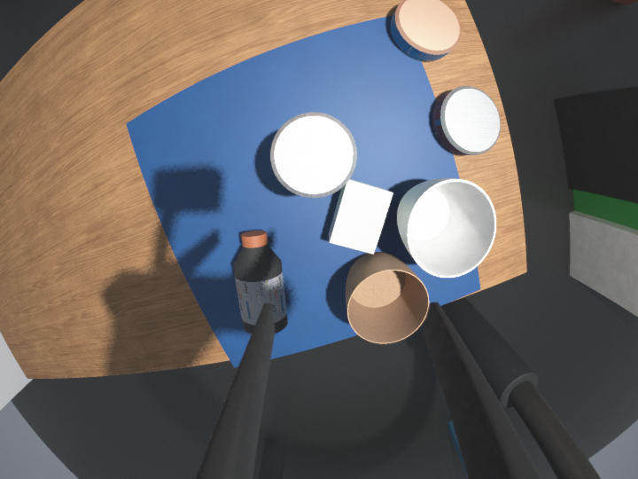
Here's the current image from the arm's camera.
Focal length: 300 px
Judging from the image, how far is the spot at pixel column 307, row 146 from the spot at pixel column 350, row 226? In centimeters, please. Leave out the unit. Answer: 11.7
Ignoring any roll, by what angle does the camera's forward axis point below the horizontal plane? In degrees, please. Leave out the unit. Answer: 75
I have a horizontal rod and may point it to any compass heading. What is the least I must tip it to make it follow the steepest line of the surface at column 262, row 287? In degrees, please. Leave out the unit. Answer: 19
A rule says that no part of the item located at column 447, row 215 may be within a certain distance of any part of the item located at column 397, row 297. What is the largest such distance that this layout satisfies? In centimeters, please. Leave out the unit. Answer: 1.2
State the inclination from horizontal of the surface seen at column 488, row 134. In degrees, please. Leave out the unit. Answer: 0
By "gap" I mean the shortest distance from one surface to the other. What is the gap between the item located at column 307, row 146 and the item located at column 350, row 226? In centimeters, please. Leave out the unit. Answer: 0.5
